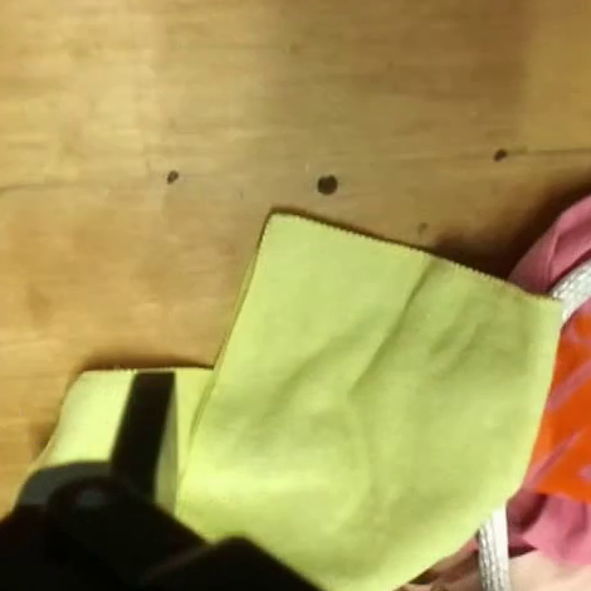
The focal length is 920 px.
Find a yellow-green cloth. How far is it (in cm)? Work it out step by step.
Location: (357, 440)
Edges: (216, 366), (522, 477)
Size in the image = √((522 − 216)² + (477 − 366)²) = 326 px
Real size ≈ 15.1 cm
Depth = focal length × real size ÷ size in the image = 920 × 15.1 ÷ 326 = 42.6 cm
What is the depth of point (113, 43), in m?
0.39
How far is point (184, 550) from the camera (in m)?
0.10
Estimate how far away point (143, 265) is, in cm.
43.3
